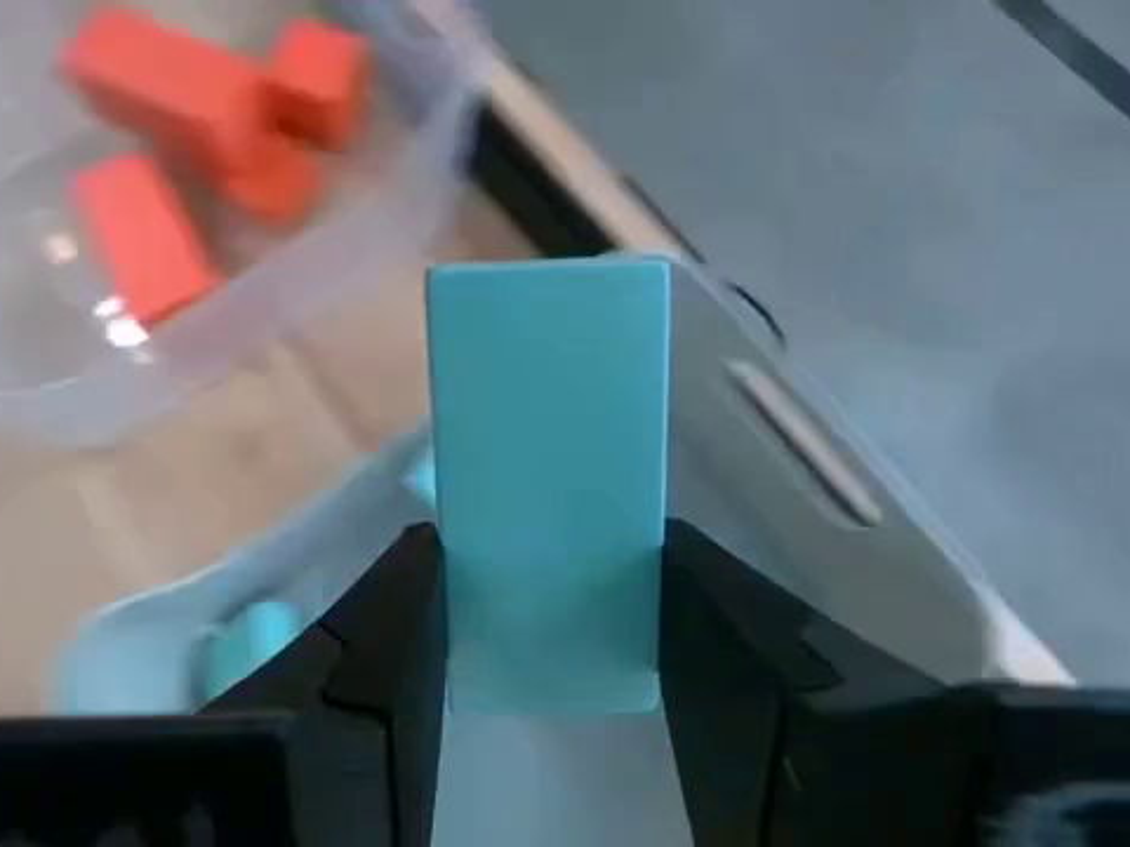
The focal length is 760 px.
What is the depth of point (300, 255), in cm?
25.7
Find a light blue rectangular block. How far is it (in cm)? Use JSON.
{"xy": [544, 328], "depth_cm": 9.1}
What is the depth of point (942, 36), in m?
1.402
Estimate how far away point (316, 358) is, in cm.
28.3
